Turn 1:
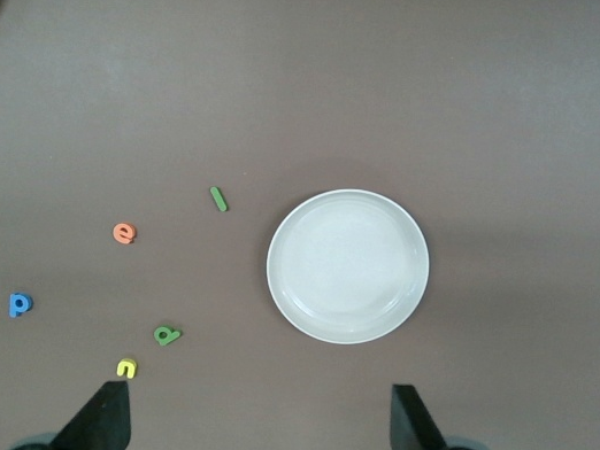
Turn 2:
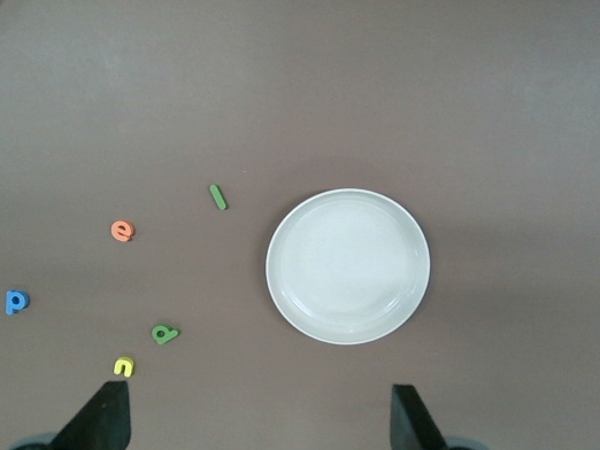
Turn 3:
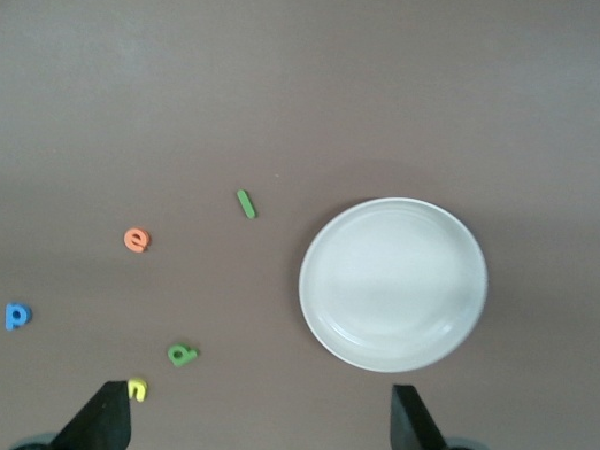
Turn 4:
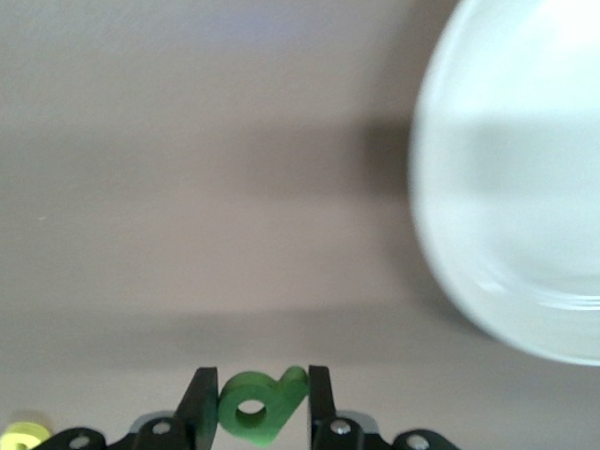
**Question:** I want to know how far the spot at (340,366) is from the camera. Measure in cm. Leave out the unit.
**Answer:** 22.2

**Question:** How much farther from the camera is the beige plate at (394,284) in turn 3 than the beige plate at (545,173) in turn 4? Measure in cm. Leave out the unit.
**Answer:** 31.3

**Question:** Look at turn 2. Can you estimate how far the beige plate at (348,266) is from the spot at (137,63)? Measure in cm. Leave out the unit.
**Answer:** 35.3

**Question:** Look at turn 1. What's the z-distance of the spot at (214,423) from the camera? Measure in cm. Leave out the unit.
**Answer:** 61.9

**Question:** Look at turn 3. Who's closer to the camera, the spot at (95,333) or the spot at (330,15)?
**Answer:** spot at (330,15)

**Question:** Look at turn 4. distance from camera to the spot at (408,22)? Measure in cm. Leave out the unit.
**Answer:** 16.7

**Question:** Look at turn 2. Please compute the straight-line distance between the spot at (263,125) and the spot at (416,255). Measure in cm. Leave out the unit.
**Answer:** 24.3

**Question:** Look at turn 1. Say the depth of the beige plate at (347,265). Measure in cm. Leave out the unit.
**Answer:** 56.7

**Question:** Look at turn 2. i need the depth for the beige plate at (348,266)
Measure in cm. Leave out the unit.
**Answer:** 56.2

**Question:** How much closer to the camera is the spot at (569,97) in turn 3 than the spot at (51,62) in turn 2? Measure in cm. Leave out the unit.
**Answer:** 6.9

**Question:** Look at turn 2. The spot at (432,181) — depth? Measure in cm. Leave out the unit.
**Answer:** 54.1

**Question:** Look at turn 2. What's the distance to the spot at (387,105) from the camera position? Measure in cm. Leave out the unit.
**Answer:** 52.5

